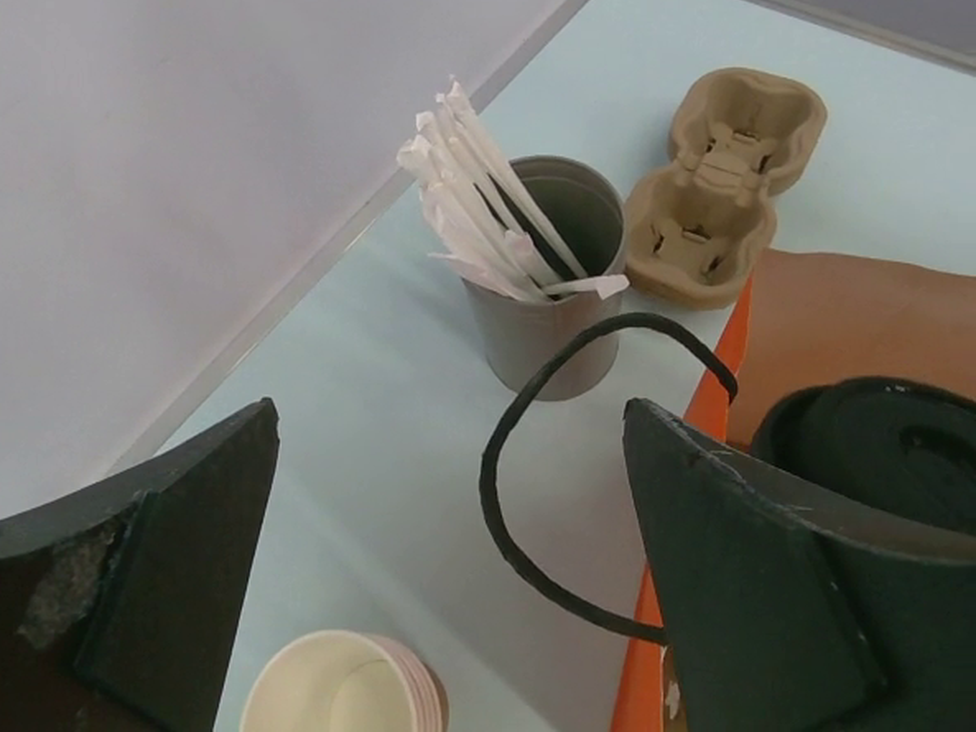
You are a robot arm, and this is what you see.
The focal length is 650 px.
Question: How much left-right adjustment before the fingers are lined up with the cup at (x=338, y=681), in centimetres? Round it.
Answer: left by 7

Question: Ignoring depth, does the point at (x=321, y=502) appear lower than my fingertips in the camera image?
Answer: yes

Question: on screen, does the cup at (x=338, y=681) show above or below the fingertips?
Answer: below

